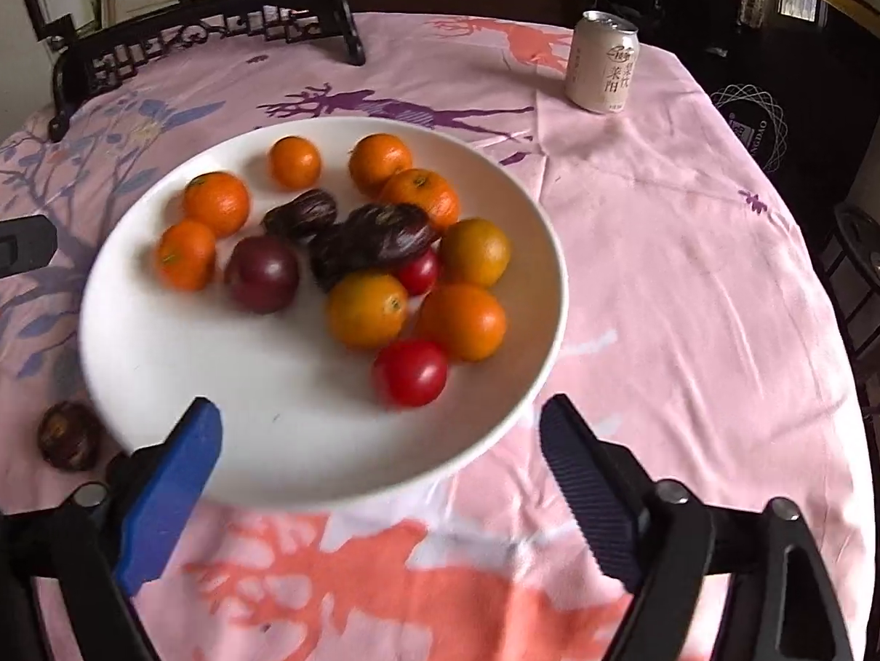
<question>Which direction, left or right, is a sideways-moving arm going if it passes over the orange @ (217, 201) before the red tomato @ (408, 369)?</question>
<answer>Right.</answer>
<question>If someone accidentally deleted half the image and the orange @ (217, 201) survived, which half went, right or left?</question>
<answer>Right.</answer>
